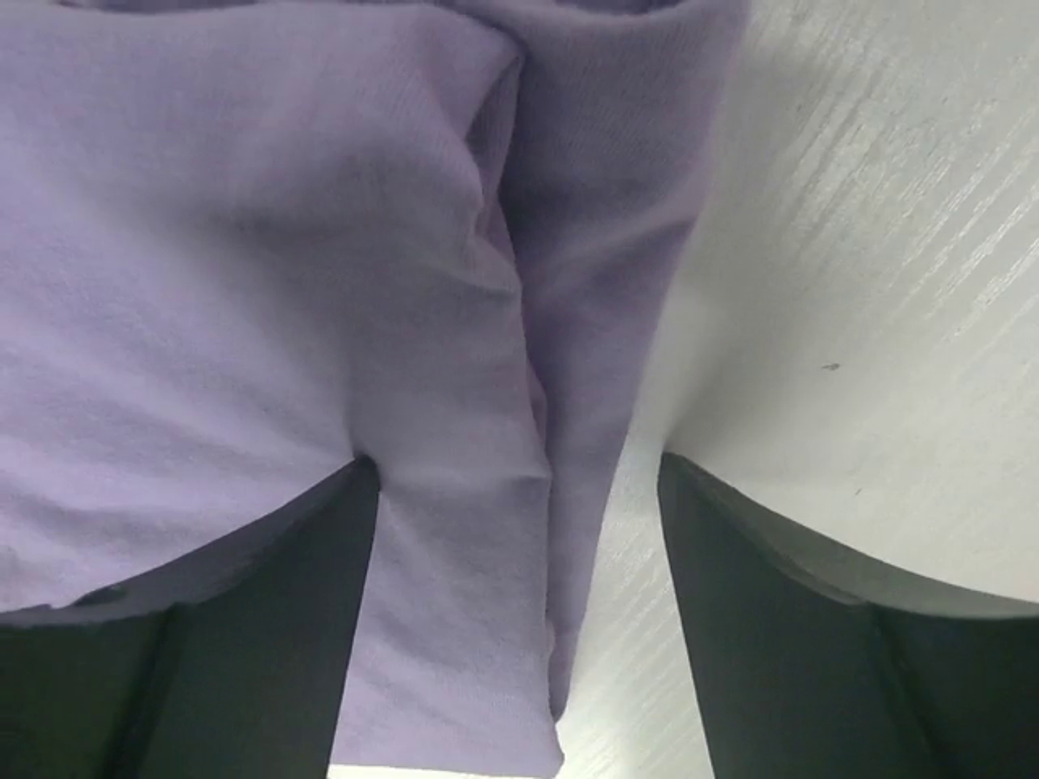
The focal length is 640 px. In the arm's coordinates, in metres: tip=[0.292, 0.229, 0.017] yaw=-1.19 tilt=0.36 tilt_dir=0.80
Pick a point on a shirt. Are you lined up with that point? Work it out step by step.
Shirt: pixel (487, 487)
Going straight down, the gripper lands at: (515, 472)
Error right in the picture ≈ -0.004 m
Error up in the picture ≈ 0.004 m
Picture right, in the arm's axes = (cos(yaw), sin(yaw)) = (cos(-1.19), sin(-1.19)) = (0.372, -0.928)
Picture up, in the arm's axes = (-sin(yaw), cos(yaw)) = (0.928, 0.372)
Move = error right * picture right + error up * picture up = -0.004 * (0.372, -0.928) + 0.004 * (0.928, 0.372) = (0.002, 0.005) m
Goal = tip + move = (0.292, 0.229) + (0.002, 0.005) = (0.294, 0.234) m
Distance to move = sqrt(0.002^2 + 0.005^2) = 0.005 m
Lined up (within 0.02 m)? 0.005 < 0.02, so yes
